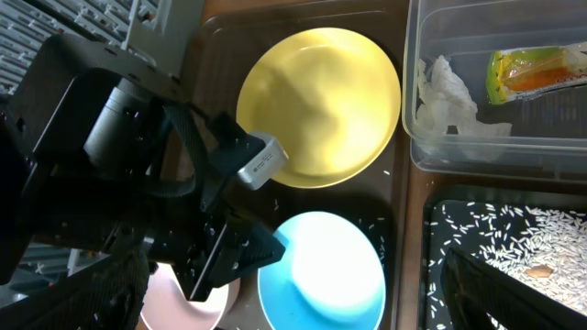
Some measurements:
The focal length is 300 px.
(1) Of the tub at <514, 174> and point <97, 173>, which one is farther from the camera?
Solution: tub at <514, 174>
(2) Give me the depth of point <134, 194>. (Unit: inches) Leave out the unit.
Solution: 7.4
(3) Estimate depth: point <519, 241>. (Unit: inches) Leave out the unit.
Solution: 9.9
(4) From where the camera stands, is point <97, 250> or the wrapper at <537, 74> closer?
Solution: point <97, 250>
(5) Can you tell how far point <562, 291> is from the camera (inches)? Leave out the unit.
Solution: 9.3
(6) Taking depth into account, what's the distance between the tub at <514, 174> and point <562, 291> (inches)? Leave out the unit.
Solution: 3.8
(7) Find which of point <268, 217> and point <190, 71> lies farther from the camera.
Solution: point <190, 71>
(8) Measure the straight-line distance from point <519, 241> to the wrapper at <537, 74>. (Unit: inches) Leave out the unit.
Solution: 5.7
